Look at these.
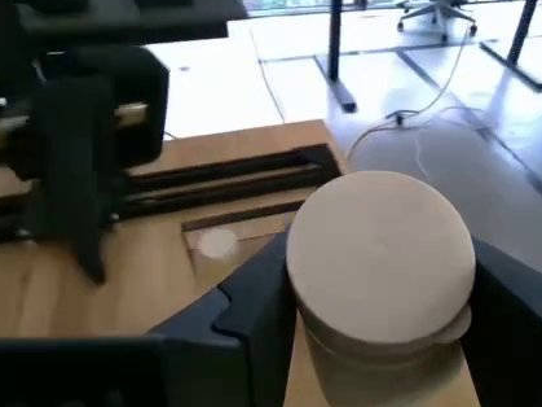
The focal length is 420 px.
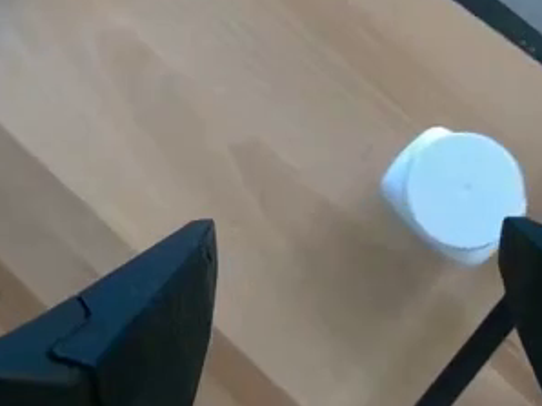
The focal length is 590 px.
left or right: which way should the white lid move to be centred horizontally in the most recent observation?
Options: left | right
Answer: left
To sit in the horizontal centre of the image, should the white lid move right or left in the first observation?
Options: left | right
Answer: left
